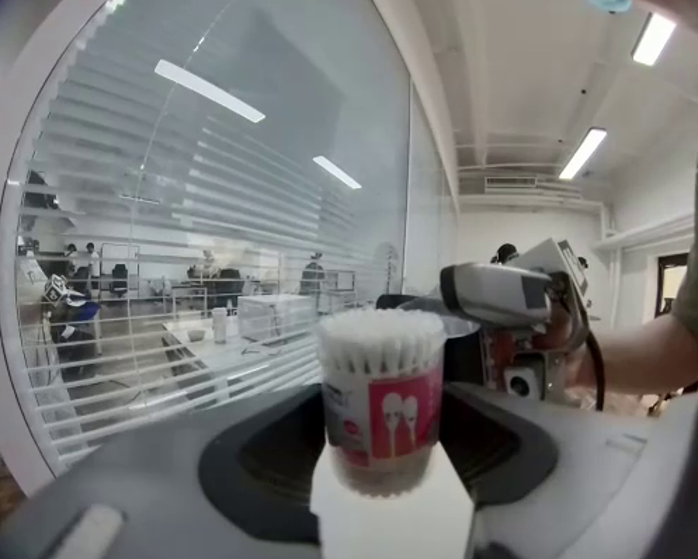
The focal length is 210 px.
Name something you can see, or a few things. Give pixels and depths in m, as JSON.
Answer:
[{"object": "open cotton swab container", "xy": [379, 395], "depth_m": 0.060}]

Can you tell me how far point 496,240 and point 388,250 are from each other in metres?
3.972

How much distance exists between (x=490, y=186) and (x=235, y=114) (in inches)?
165.52

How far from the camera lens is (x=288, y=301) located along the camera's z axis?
0.438 meters

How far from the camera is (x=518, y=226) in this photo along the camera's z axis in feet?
11.142

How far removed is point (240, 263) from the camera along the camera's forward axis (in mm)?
345

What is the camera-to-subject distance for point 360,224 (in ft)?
2.095

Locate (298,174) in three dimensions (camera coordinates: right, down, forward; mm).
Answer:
(-110, -222, 425)

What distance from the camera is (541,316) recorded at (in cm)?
9.6

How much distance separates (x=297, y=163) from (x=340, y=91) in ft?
0.977

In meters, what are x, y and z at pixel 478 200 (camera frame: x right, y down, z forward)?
(2.491, -1.584, 3.567)

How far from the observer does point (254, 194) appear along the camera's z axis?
13.76 inches

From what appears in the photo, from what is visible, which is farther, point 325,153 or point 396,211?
point 396,211

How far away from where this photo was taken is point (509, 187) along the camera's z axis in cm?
299.6

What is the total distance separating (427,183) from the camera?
133.4 centimetres

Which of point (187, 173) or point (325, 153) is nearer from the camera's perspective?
point (187, 173)

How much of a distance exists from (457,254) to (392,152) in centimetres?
374.2

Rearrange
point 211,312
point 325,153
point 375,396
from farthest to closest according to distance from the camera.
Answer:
point 325,153
point 211,312
point 375,396
